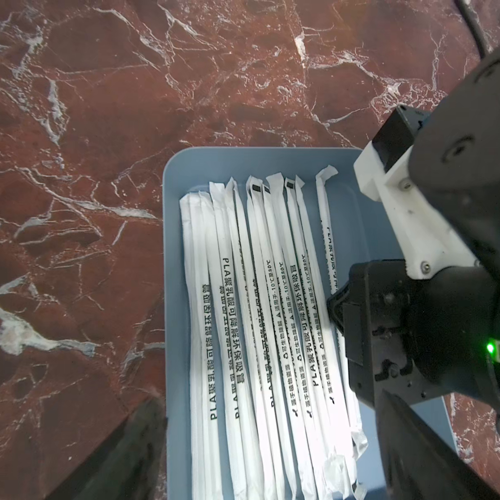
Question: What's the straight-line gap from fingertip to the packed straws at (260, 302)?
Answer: 130 millimetres

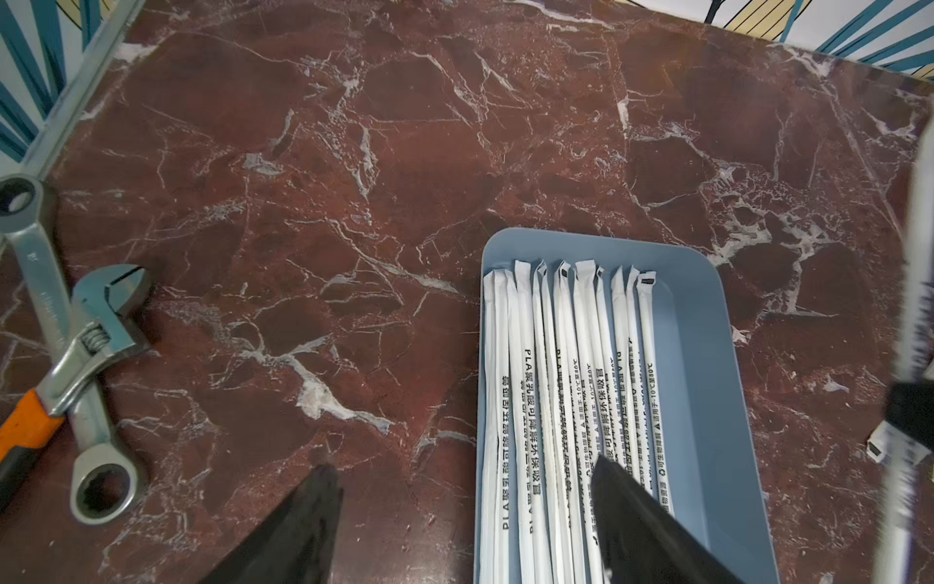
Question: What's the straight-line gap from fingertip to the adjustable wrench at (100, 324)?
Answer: 250 millimetres

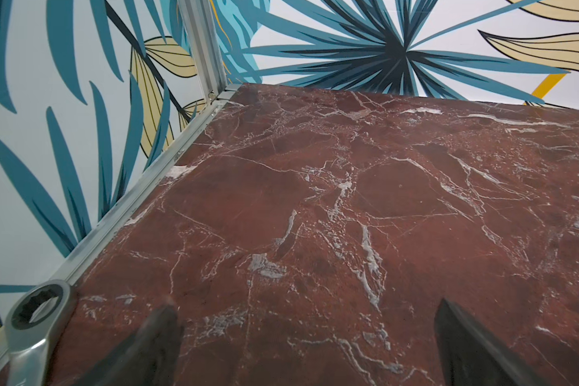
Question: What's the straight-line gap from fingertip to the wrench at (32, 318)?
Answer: 209 millimetres

